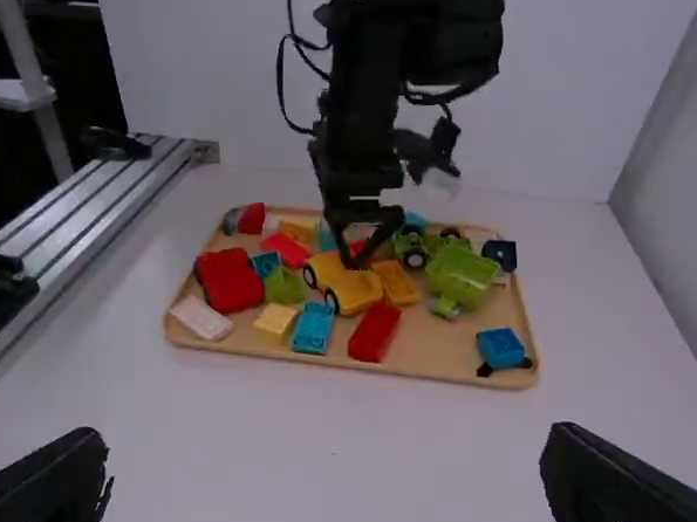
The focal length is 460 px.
how much left or right till im lined up with the red block near (370,341)
Answer: right by 4.3 cm
Is the gripper currently to the right of the wooden tray near (432,348), so that it must move left? Return a boolean.
Answer: false
Along the tool's pointing axis, how far past the tip is the blue block near (500,348)?
Answer: 29.3 cm
how far in front of the tool tip is the wooden tray near (432,348), along the approach
Answer: 31.8 cm
